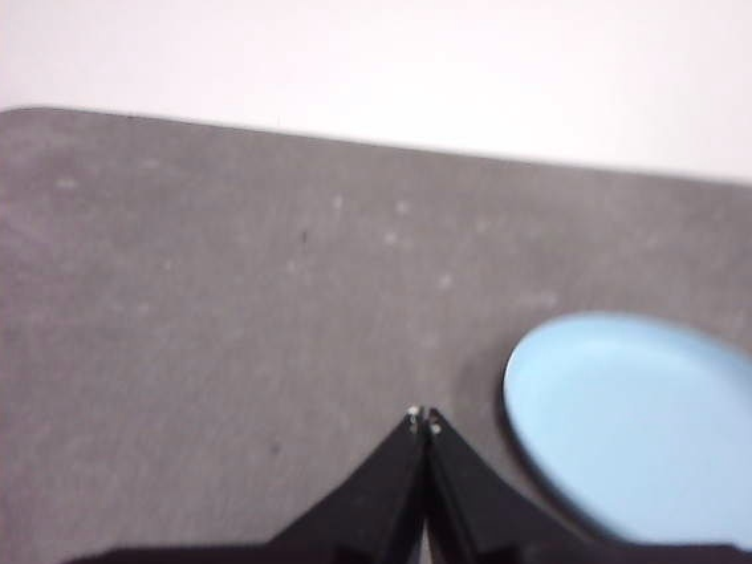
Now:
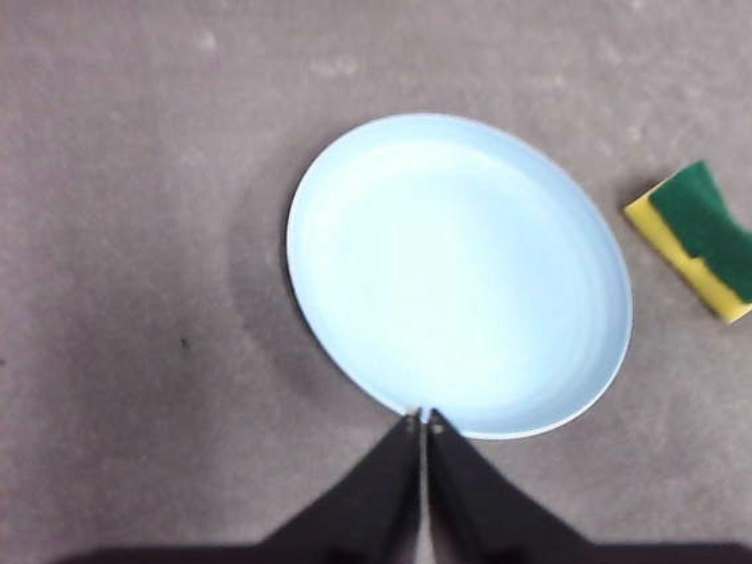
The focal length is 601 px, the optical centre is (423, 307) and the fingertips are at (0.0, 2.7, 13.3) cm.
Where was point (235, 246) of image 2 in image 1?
[459, 401]
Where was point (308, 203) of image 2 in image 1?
[520, 368]
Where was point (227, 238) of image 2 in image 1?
[452, 394]
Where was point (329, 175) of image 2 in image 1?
[537, 353]
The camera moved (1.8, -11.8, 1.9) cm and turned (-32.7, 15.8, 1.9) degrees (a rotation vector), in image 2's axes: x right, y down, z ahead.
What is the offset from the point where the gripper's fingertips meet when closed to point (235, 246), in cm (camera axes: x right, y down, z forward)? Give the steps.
In image 1: (459, 401)
Lens distortion: small
Without the rotation = (459, 401) rotated by (32.7, -15.8, -1.9) degrees = (279, 39)
Disparity in y = 39 - 246 = -207 px
Pixels from centre = 39 - 307 = -268 px
Depth = (focal length · move down - pixels from centre · move ahead) / disparity = (601 · (-11.8) - (-268) · 1.9) / (-207) = (-7091.8 - (-509.2)) / (-207) = -6582.6 / (-207) = 31.8 cm
Right of the camera = (x - centre x) · depth / focal length = (235 - 423) · 31.8 / 601 = -9.9 cm
Down from the camera = (y - centre y) · depth / focal length = (246 - 307) · 31.8 / 601 = -3.2 cm
From the fingertips = (right, down, depth) - fingertips = (-9.9, -3.2, 31.8) - (0.0, 2.7, 13.3) = (-9.9, -5.9, 18.5) cm
Between the fingers? no
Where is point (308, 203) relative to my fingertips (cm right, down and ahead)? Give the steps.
In image 1: (520, 368)
Lens distortion: small
Without the rotation = (520, 368) rotated by (32.7, -15.8, -1.9) degrees = (346, 0)
Disparity in y = 0 - 203 = -203 px
Pixels from centre = 0 - 307 = -307 px
Depth = (focal length · move down - pixels from centre · move ahead) / disparity = (601 · (-11.8) - (-307) · 1.9) / (-203) = (-7091.8 - (-583.3)) / (-203) = -6508.5 / (-203) = 32.1 cm
Right of the camera = (x - centre x) · depth / focal length = (308 - 423) · 32.1 / 601 = -6.1 cm
Down from the camera = (y - centre y) · depth / focal length = (203 - 307) · 32.1 / 601 = -5.6 cm
From the fingertips = (right, down, depth) - fingertips = (-6.1, -5.6, 32.1) - (0.0, 2.7, 13.3) = (-6.1, -8.3, 18.8) cm
Between the fingers? no
